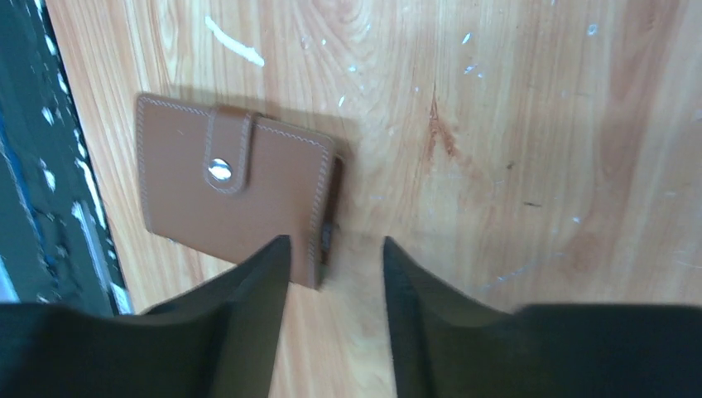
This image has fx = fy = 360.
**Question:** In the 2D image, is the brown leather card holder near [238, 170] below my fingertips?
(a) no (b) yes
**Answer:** a

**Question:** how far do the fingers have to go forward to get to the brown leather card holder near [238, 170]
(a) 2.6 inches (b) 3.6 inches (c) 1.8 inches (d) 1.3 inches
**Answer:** d

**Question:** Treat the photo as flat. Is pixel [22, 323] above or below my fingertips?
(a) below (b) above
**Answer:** a

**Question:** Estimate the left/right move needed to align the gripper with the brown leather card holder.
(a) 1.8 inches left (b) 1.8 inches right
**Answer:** a

